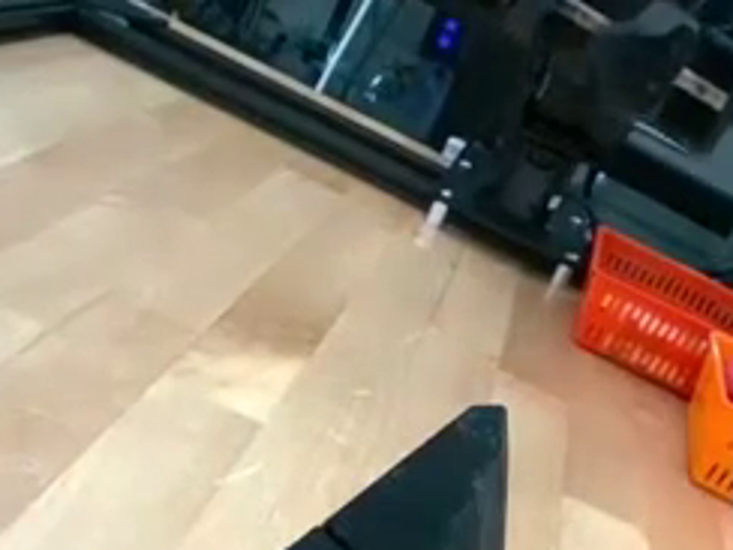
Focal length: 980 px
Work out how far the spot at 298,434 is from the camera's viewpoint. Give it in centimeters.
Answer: 43.3
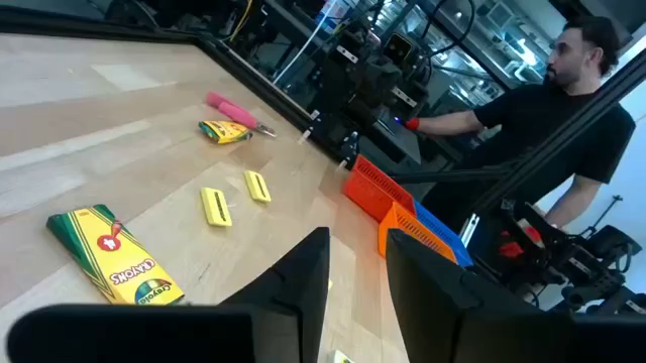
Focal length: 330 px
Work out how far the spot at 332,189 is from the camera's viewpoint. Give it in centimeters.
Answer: 62.4
